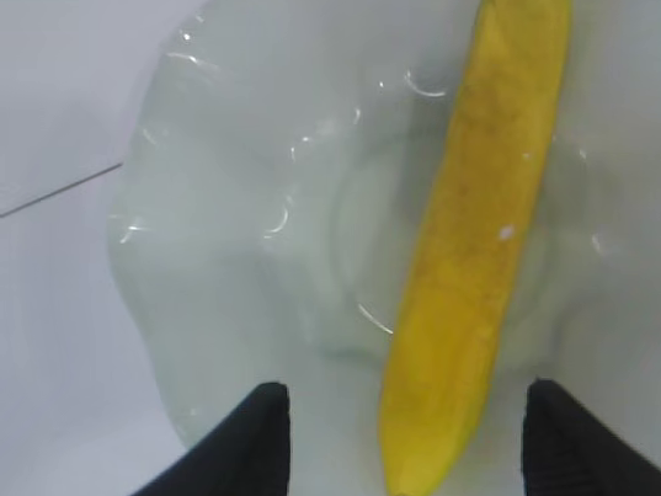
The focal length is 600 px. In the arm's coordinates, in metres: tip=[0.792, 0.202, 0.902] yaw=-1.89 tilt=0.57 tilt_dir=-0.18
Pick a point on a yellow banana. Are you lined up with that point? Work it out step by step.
Yellow banana: pixel (475, 261)
Going straight down, the gripper lands at: (420, 412)
Error right in the image ≈ 0.017 m
Error up in the image ≈ 0.047 m
Image right, in the arm's axes = (cos(yaw), sin(yaw)) = (cos(-1.89), sin(-1.89)) = (-0.314, -0.949)
Image up, in the arm's axes = (-sin(yaw), cos(yaw)) = (0.949, -0.314)
Move = error right × image right + error up × image up = 0.017 × (-0.314, -0.949) + 0.047 × (0.949, -0.314) = (0.039, -0.031) m
Target = tip + move = (0.792, 0.202) + (0.039, -0.031) = (0.831, 0.171) m
Length of the move = √(0.039² + (-0.031)²) = 0.050 m
Lined up (within 0.02 m)? 0.050 ≥ 0.02, so no
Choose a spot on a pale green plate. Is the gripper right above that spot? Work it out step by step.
Pale green plate: pixel (223, 175)
Going straight down, the gripper lands at: (420, 412)
Error right in the image ≈ -0.079 m
Error up in the image ≈ 0.087 m
Image right, in the arm's axes = (cos(yaw), sin(yaw)) = (cos(-1.89), sin(-1.89)) = (-0.314, -0.949)
Image up, in the arm's axes = (-sin(yaw), cos(yaw)) = (0.949, -0.314)
Move = error right × image right + error up × image up = -0.079 × (-0.314, -0.949) + 0.087 × (0.949, -0.314) = (0.107, 0.048) m
Target = tip + move = (0.792, 0.202) + (0.107, 0.048) = (0.899, 0.250) m
Length of the move = √(0.107² + 0.048²) = 0.117 m
Lined up (within 0.02 m)? 0.117 ≥ 0.02, so no
